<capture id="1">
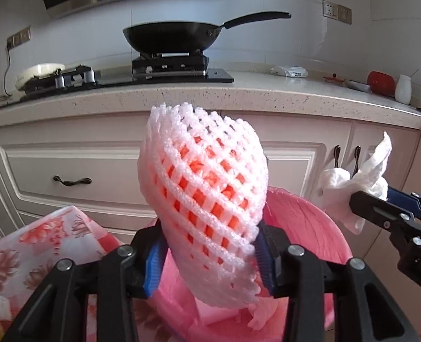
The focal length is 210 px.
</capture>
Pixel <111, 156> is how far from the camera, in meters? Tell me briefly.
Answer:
Roughly 0.428 m from the viewpoint.
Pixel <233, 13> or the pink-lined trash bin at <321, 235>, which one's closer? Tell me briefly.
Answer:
The pink-lined trash bin at <321, 235>, it seems.
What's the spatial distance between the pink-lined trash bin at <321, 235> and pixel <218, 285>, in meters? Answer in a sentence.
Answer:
That's roughly 0.210 m.
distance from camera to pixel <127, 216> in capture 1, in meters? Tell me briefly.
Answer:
Estimated at 0.512 m.
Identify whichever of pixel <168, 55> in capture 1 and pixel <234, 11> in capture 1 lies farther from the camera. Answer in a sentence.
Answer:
The farther one is pixel <234, 11> in capture 1.
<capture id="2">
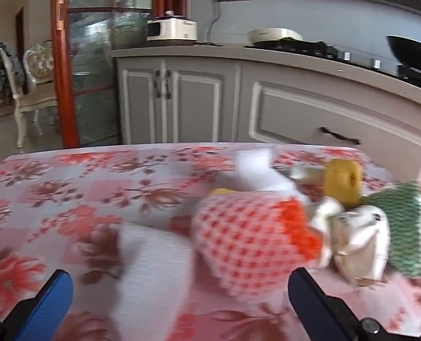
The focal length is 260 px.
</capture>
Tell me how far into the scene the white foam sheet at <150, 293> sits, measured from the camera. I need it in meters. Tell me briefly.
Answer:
Somewhere near 0.143 m.
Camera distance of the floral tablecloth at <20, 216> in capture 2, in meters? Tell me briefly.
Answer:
0.270 m from the camera.
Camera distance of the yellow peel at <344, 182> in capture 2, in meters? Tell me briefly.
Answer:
Looks like 0.323 m.
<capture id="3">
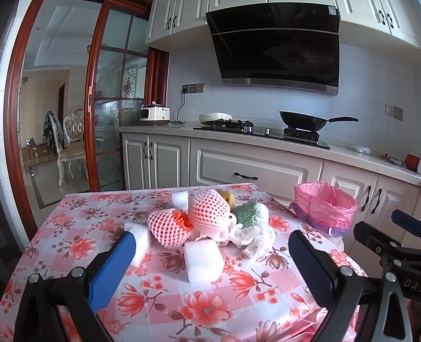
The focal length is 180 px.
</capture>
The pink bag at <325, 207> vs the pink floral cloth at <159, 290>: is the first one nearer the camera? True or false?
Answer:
False
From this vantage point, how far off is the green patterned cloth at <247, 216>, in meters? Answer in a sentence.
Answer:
It's roughly 0.441 m from the lens.
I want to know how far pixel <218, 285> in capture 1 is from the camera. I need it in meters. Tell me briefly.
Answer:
0.094 m.
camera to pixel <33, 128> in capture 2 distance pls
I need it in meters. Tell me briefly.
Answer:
Close to 2.685 m.
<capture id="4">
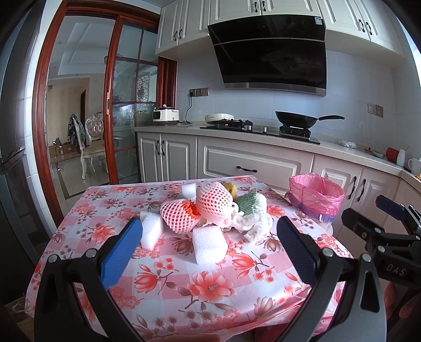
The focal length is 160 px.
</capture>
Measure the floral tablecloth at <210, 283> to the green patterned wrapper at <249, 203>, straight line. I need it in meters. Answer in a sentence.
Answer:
That's roughly 0.252 m.
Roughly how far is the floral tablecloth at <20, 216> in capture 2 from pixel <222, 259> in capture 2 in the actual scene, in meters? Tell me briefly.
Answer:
Estimated: 0.271 m.
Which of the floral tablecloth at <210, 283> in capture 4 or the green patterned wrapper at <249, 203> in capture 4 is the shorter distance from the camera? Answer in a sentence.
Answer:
The nearer one is the floral tablecloth.
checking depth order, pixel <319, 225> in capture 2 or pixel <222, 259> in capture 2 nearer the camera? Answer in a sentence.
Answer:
Pixel <222, 259> in capture 2 is closer.
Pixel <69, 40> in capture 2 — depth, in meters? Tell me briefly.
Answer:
Roughly 1.170 m from the viewpoint.
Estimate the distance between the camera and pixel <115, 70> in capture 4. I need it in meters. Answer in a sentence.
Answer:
I'd estimate 1.206 m.
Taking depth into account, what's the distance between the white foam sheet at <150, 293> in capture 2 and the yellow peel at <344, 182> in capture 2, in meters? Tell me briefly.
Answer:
Somewhere around 0.288 m.
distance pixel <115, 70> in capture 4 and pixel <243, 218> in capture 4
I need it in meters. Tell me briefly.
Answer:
Roughly 1.764 m in a straight line.
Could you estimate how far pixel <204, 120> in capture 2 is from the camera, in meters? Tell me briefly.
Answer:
Maybe 1.039 m.
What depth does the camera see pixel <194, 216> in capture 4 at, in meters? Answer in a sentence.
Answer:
I'd estimate 0.363 m.
